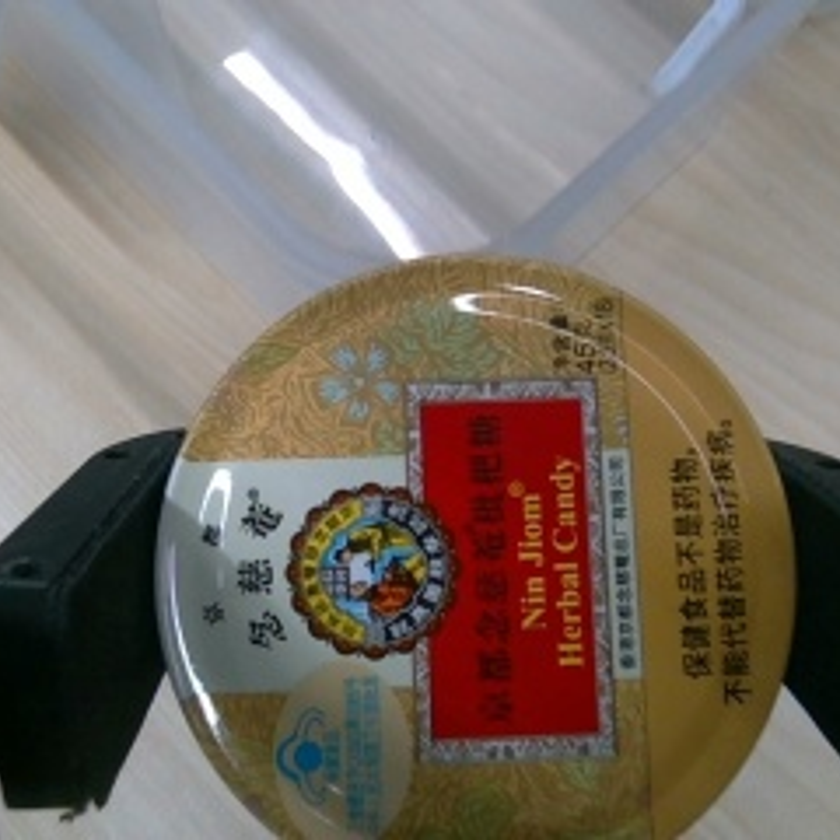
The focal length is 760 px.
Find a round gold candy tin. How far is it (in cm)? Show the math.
Location: (474, 537)
Opposite edges: (159, 546), (789, 546)
Span in pixels = 789 - 159 = 630 px
Physical span: about 6.1 cm
Distance from the camera = focal length * physical span / span in pixels = 760 * 6.1 / 630 = 7.4 cm
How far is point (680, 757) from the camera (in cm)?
7.1
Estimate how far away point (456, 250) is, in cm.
24.5
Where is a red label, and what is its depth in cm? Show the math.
Location: (505, 495)
Opposite edges: (502, 401), (517, 737)
Span in pixels = sqrt((517 - 502)^2 + (737 - 401)^2) = 336 px
Physical span: about 3.2 cm
Distance from the camera = focal length * physical span / span in pixels = 760 * 3.2 / 336 = 7.2 cm
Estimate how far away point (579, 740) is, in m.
0.071
